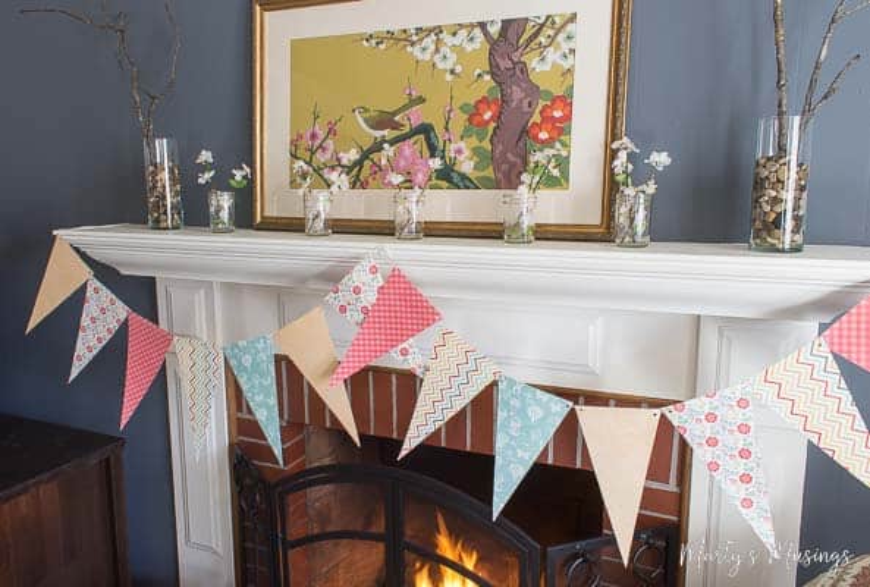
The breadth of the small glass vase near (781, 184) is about 0.09 m.
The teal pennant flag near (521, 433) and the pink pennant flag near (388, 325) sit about 0.32 m from each other.
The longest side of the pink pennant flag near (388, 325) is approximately 0.24 m.
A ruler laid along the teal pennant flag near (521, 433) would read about 0.25 m.
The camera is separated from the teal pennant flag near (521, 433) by 1.86 m.
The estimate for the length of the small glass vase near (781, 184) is 0.23 m.
